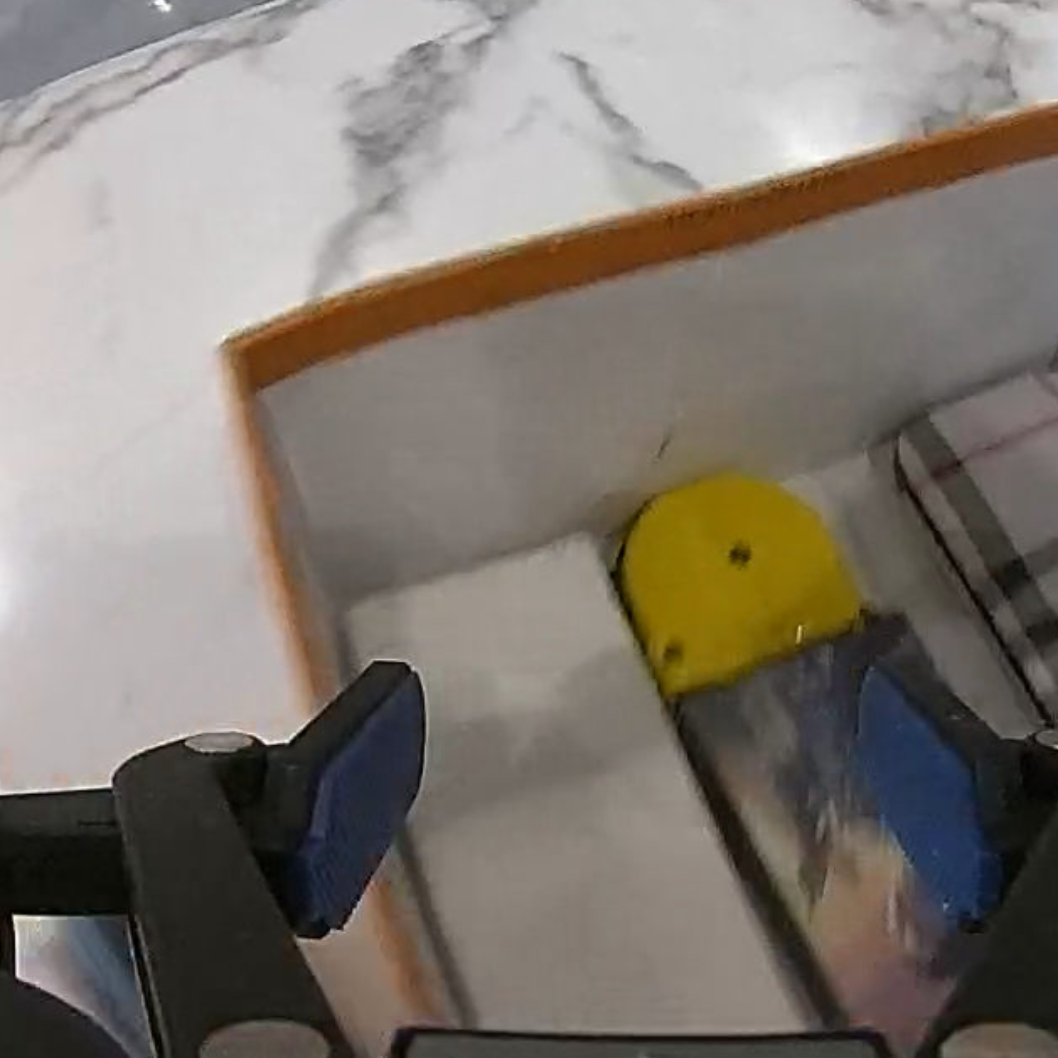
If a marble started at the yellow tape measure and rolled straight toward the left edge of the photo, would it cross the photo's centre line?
yes
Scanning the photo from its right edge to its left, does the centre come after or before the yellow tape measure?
after
